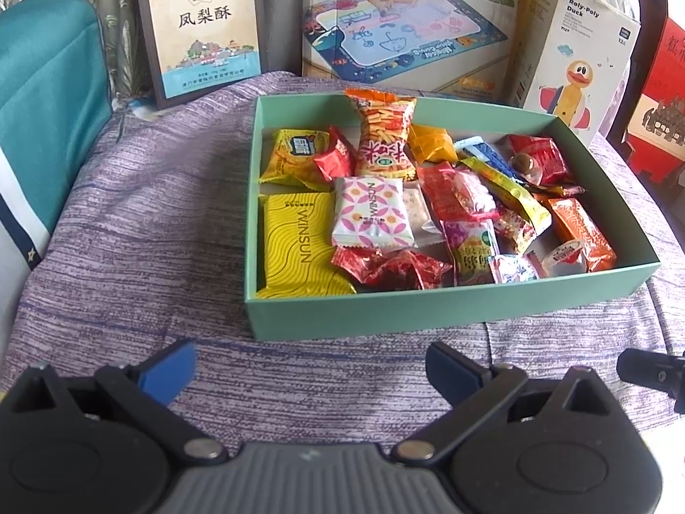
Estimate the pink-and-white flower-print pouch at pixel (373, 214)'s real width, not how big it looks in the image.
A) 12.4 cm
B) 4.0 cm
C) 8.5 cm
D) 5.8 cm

D

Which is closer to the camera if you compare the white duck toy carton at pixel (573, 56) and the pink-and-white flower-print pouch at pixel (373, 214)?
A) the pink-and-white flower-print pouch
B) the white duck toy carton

A

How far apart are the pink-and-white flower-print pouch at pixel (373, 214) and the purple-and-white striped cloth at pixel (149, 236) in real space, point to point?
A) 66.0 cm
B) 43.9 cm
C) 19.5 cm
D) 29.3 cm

C

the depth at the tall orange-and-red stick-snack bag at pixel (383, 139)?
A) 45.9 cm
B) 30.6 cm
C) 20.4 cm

B

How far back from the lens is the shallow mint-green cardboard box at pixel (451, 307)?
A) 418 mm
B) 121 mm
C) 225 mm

C

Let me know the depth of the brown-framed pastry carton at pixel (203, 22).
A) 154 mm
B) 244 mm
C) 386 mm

C

